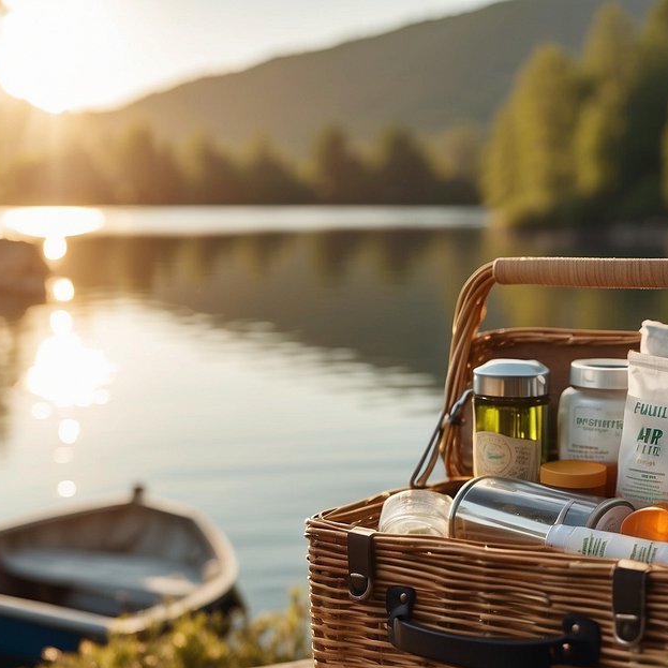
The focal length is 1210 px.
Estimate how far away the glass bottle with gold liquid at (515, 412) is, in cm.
219.1
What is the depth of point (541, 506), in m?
1.975
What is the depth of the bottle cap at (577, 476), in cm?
211.3
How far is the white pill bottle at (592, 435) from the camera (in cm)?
219.1
